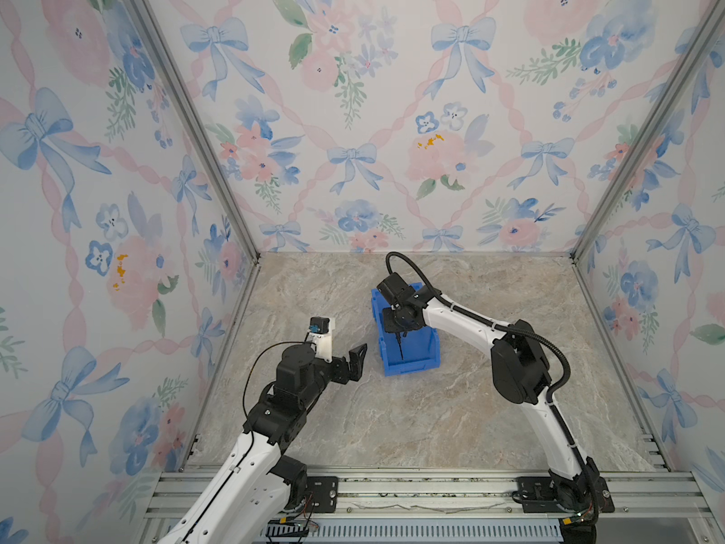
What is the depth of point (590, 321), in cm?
105.1
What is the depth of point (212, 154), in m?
0.945
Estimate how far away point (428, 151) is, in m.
0.968
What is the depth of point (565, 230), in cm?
118.2
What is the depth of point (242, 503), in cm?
49.1
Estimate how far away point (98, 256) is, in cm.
59.4
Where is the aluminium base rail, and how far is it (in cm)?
(363, 494), 76.9 cm
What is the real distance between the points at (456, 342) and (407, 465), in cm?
36.4
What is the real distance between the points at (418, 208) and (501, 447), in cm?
73.6
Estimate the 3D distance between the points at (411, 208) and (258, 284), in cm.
57.7
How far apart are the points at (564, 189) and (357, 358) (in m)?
0.832
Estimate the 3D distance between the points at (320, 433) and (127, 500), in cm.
39.4
